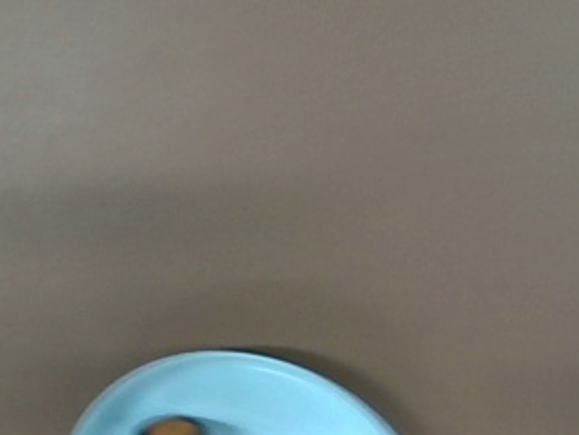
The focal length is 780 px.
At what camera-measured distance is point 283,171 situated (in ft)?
1.146

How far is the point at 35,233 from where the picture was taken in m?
0.377

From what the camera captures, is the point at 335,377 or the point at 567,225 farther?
the point at 335,377

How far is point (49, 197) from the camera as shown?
0.373 metres

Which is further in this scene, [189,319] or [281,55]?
[189,319]

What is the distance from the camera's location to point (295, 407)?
0.357 meters

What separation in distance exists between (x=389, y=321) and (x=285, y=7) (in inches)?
5.70

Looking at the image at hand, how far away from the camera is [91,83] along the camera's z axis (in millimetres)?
362

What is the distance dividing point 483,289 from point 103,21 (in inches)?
8.20

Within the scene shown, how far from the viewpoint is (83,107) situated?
14.35 inches

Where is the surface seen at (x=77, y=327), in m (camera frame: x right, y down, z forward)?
(-0.105, 0.055, 0.378)

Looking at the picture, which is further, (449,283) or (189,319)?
(189,319)

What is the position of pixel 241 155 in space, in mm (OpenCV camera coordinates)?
(-22, -27, 353)

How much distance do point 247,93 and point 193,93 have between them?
0.082ft

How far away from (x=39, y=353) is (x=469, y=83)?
24.3 centimetres

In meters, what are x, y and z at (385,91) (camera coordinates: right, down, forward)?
(0.041, -0.053, 0.337)

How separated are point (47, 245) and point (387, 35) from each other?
0.616 feet

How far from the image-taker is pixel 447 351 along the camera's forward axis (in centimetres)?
34.4

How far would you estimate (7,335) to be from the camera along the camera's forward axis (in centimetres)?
38.7

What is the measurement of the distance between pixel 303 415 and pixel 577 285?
135mm

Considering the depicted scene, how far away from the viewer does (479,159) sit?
1.092 feet
